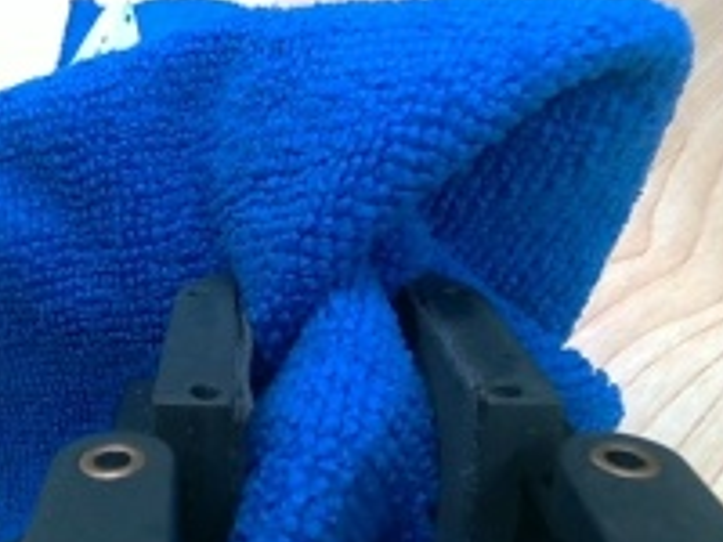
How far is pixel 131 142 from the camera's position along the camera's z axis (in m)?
0.10

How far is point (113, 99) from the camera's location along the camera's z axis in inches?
3.85

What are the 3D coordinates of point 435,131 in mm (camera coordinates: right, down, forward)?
(7, -15, 85)

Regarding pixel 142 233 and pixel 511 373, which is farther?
pixel 142 233

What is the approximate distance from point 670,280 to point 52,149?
0.635 ft

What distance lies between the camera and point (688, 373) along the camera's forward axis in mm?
219

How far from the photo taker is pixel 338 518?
2.86 inches

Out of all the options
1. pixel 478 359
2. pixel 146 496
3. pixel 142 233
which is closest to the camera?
pixel 146 496

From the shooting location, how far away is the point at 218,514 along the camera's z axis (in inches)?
2.82

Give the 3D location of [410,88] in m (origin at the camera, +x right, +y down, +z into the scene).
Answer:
(0.005, -0.020, 0.087)

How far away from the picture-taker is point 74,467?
6.4cm

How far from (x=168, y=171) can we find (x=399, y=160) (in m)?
0.03

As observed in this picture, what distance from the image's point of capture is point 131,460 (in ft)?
0.21

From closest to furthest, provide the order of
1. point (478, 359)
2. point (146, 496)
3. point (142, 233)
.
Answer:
point (146, 496) < point (478, 359) < point (142, 233)

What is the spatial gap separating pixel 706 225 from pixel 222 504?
0.731ft

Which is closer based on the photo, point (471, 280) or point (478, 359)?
point (478, 359)

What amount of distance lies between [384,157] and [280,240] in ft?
0.05

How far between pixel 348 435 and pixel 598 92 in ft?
0.16

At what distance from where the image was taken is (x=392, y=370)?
0.08 m

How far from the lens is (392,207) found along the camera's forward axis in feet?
0.28

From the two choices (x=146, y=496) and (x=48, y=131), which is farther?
(x=48, y=131)

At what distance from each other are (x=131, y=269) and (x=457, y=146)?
4.6cm

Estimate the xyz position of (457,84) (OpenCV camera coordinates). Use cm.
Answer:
(1.0, -2.0, 8.6)
